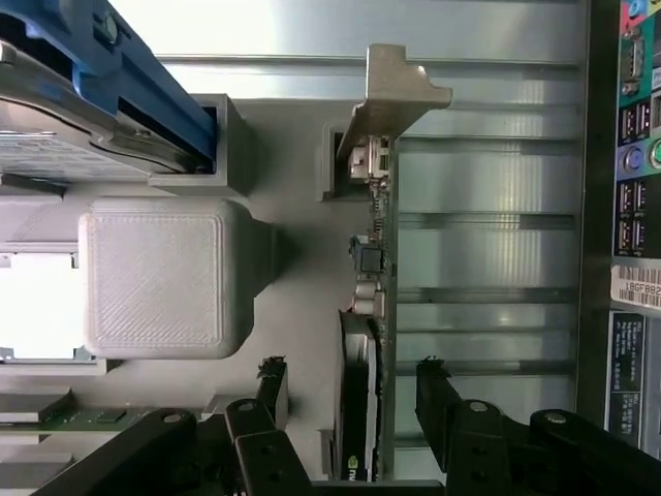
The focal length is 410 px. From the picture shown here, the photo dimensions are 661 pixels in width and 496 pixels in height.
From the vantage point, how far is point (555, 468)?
8.8 centimetres

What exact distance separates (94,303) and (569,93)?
0.778 ft

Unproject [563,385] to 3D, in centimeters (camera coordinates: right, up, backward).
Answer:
(12.7, -7.2, -21.8)

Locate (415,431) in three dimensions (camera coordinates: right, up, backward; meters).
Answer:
(0.047, -0.097, -0.220)

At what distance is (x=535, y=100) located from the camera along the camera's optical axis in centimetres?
21.1

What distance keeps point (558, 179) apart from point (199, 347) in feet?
0.69

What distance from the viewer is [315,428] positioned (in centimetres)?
21.4

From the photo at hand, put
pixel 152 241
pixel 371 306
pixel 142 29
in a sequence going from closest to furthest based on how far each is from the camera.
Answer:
pixel 152 241 < pixel 371 306 < pixel 142 29

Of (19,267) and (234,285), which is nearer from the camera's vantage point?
(234,285)

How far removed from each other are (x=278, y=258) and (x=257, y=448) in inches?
5.18

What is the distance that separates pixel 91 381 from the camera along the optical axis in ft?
0.69

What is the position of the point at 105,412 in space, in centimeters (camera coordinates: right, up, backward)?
(-11.3, -8.1, -20.3)

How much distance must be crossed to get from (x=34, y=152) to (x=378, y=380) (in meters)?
0.13

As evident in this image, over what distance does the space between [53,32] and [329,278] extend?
16.0 cm

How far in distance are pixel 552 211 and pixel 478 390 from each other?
4.07 inches

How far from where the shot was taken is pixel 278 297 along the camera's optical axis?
21.1cm

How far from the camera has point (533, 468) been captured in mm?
90

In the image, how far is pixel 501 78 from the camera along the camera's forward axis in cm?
21.1

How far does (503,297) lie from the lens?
0.22 metres

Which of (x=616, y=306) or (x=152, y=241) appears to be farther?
(x=616, y=306)

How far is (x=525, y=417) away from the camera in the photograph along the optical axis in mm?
220

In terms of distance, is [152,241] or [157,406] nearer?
[152,241]

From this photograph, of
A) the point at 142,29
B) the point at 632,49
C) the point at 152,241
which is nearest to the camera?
the point at 152,241
